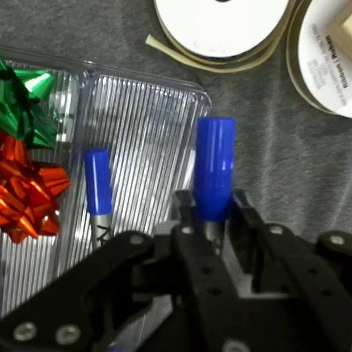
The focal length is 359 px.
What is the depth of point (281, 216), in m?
0.27
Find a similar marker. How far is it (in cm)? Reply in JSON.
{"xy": [98, 181], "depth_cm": 24.0}
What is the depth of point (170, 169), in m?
0.25
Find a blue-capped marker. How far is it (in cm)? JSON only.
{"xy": [214, 168], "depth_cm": 16.2}
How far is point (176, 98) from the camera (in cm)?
23.9
